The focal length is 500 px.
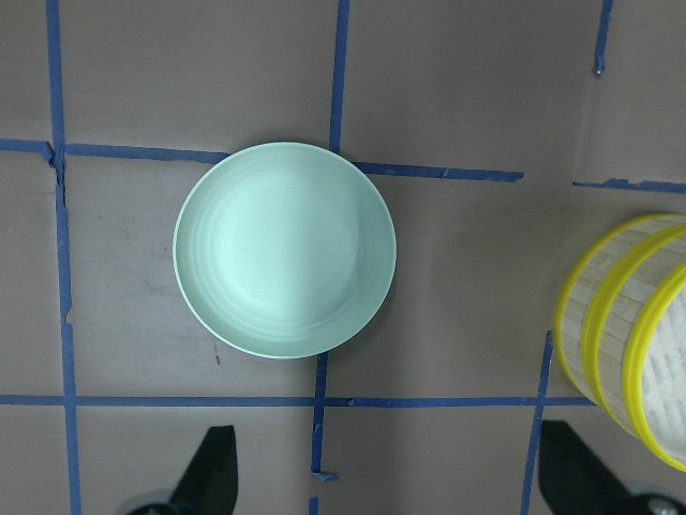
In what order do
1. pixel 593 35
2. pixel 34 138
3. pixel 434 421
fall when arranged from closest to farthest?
1. pixel 34 138
2. pixel 593 35
3. pixel 434 421

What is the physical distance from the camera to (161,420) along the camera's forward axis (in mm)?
498

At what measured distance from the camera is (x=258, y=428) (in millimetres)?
512

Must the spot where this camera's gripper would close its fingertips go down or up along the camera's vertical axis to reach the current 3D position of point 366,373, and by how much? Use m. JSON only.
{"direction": "down", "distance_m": 0.061}

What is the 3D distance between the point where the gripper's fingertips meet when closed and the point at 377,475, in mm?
418

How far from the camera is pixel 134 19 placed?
16.52 inches

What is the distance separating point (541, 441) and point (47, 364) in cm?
47.5

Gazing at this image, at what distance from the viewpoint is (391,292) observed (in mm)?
497

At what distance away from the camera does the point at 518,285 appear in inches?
20.07

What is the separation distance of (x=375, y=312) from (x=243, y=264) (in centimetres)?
13.9

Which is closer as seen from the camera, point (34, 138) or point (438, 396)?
point (34, 138)

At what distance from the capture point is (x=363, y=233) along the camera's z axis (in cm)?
47.1

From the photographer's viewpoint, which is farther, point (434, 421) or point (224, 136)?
point (434, 421)

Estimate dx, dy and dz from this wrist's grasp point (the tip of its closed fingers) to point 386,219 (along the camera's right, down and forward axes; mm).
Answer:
(25, -94, 294)

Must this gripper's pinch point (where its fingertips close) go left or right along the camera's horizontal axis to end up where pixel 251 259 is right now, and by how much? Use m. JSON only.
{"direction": "left", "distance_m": 0.101}

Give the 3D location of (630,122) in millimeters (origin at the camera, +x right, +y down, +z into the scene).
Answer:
(280, -134, 487)

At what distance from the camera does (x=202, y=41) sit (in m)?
0.429

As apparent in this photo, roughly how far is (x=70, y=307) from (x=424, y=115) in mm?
377

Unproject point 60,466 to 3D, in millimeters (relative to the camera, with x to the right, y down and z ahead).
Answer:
(-286, 207, 496)

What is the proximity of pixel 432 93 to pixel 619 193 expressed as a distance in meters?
0.218

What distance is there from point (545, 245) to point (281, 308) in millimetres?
272

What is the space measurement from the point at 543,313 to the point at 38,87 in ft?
1.707

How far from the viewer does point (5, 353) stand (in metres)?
0.467

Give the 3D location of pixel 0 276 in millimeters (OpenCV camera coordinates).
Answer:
(-314, 15, 451)

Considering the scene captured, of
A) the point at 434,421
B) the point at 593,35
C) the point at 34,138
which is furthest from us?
the point at 434,421

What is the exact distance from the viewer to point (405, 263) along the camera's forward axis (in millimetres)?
492

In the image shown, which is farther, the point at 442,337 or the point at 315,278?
the point at 442,337
